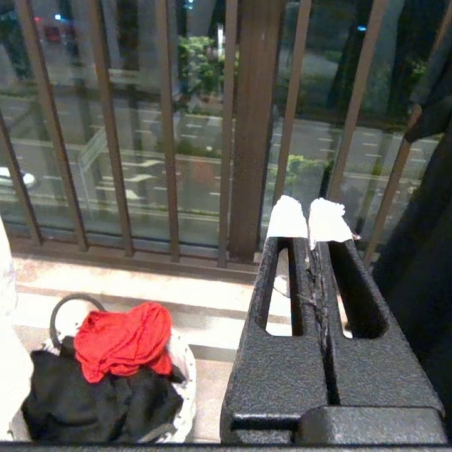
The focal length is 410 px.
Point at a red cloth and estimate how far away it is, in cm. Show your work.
Pixel: (122, 339)
Opposite edges: (74, 348), (169, 337)
Span in the image = sqrt((169 - 74)**2 + (348 - 337)**2) = 96 px
Real span ~ 19.8 cm
Depth = focal length * real span / span in the image = 410 * 19.8 / 96 = 84.6 cm
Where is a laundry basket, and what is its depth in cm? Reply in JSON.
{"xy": [184, 377], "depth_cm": 94.2}
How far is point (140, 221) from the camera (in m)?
1.097
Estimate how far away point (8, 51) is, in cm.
82.7
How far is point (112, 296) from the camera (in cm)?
109.8
